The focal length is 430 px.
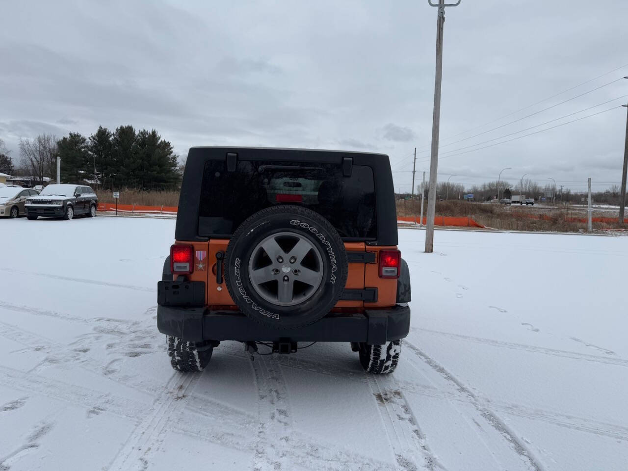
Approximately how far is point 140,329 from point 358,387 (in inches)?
111

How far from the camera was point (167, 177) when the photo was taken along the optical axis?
174 ft

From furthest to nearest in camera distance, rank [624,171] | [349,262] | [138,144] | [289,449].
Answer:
[138,144]
[624,171]
[349,262]
[289,449]

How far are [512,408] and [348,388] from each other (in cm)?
132

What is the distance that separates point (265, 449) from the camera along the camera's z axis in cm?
278

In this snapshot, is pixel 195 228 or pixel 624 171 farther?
pixel 624 171

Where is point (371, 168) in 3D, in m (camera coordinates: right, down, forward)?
(0.47, -0.55, 3.55)

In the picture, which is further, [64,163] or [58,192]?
[64,163]

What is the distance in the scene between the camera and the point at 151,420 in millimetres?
3123

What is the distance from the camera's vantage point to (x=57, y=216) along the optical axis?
2022 centimetres

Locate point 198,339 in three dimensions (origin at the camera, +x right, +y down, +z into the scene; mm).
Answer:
(-876, 791, 3289)

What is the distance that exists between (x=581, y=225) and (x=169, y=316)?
34119mm

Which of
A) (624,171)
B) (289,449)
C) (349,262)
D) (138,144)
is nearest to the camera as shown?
(289,449)

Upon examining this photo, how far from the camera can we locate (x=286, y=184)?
353cm

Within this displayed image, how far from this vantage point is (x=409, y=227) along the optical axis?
25406mm

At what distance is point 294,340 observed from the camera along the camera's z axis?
11.0 ft

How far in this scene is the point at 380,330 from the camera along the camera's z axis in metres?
3.33

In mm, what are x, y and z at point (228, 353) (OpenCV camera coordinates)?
(-903, 1244, 4574)

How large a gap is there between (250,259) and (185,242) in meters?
0.67

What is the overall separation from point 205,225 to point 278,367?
165 cm

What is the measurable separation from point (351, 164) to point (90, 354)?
3.19 m

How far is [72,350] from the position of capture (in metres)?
4.42
